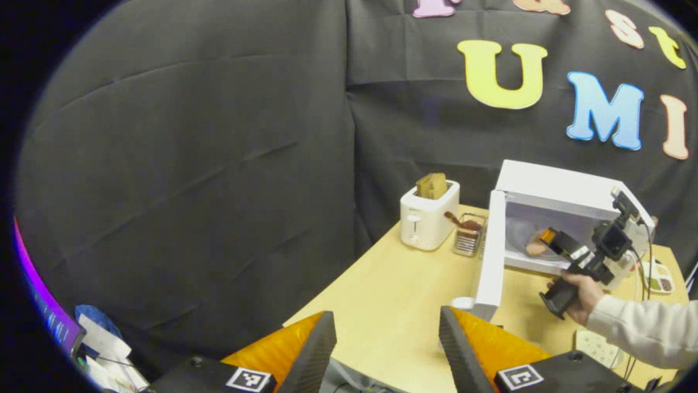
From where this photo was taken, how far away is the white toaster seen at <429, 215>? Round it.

Roughly 67 centimetres from the viewpoint.

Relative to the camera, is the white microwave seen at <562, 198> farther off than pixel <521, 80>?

no

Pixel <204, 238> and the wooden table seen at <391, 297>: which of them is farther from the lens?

Pixel <204, 238> is the farther one.

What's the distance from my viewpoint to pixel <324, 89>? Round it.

I'd estimate 92 centimetres.

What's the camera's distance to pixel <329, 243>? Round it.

Depth: 109 centimetres.

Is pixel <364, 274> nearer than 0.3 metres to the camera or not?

no

